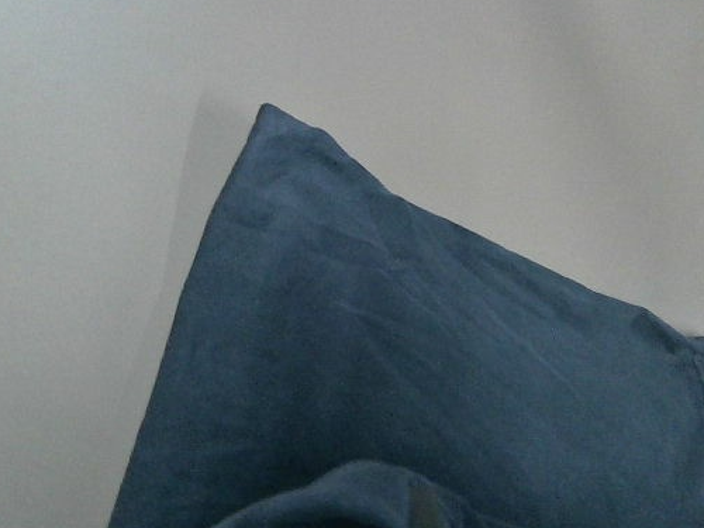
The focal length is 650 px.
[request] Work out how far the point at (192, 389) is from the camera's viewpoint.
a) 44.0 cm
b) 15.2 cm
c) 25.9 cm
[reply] c
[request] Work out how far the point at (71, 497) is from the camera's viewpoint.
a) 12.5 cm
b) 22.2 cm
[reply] b
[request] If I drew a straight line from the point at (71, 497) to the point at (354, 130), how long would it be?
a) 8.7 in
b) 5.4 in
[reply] a
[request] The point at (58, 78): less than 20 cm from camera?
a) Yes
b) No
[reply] b
